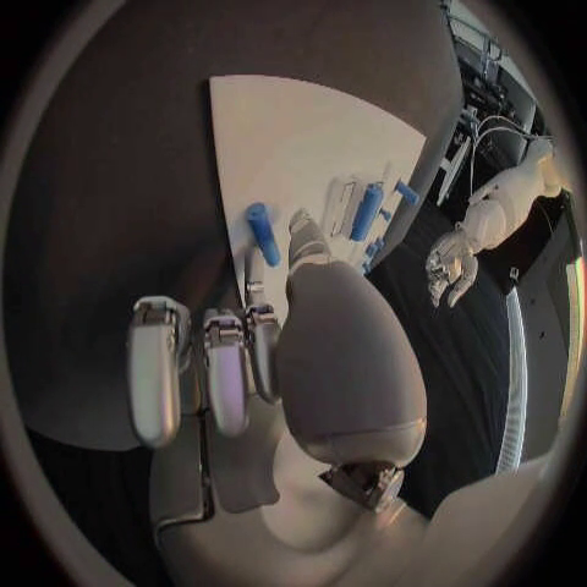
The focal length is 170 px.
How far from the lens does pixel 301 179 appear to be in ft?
0.43

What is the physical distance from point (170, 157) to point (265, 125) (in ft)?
0.20

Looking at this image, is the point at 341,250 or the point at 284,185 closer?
the point at 284,185

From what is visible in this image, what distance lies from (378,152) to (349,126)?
0.07m

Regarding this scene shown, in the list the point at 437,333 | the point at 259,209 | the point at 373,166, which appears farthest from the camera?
the point at 437,333

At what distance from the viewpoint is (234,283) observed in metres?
0.16

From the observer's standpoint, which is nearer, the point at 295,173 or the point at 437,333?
the point at 295,173

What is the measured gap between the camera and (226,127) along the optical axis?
7.4 cm

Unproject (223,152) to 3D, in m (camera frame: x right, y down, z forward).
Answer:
(-0.041, -0.068, 0.082)

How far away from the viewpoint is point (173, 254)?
103 millimetres

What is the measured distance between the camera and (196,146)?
7.3 cm

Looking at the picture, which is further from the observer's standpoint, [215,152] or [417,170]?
[417,170]

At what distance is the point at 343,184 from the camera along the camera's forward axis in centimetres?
15.0

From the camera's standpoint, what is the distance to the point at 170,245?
0.320 feet

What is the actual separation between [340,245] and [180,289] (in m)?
0.22

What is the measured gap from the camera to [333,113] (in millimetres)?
103

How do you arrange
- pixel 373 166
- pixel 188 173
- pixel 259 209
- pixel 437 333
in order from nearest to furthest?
pixel 188 173 < pixel 259 209 < pixel 373 166 < pixel 437 333

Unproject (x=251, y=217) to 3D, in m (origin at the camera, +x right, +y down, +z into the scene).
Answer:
(-0.028, -0.044, 0.115)

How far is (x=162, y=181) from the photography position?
7.2cm

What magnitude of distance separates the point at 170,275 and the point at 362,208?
0.21m

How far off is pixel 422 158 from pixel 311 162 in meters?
0.36

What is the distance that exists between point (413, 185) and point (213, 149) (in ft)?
1.56

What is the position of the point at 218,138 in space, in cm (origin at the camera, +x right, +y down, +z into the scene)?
(-4.2, -7.2, 7.5)
